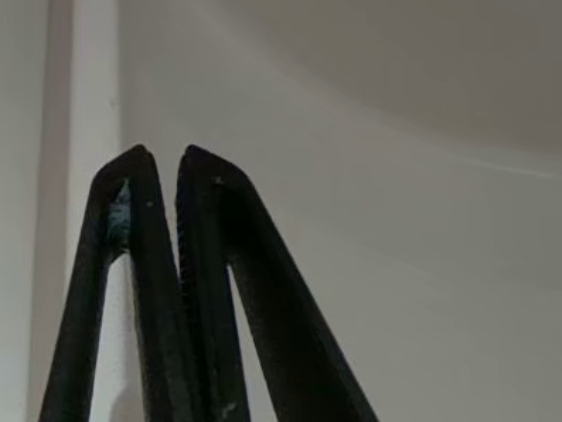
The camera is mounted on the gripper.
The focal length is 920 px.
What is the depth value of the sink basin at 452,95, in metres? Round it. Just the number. 0.47
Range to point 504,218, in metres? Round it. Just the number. 0.46
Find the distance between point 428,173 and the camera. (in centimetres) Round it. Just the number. 46
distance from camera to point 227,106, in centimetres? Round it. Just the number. 42
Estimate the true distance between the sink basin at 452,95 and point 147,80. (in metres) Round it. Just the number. 0.16
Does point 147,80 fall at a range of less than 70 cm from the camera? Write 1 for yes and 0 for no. 1
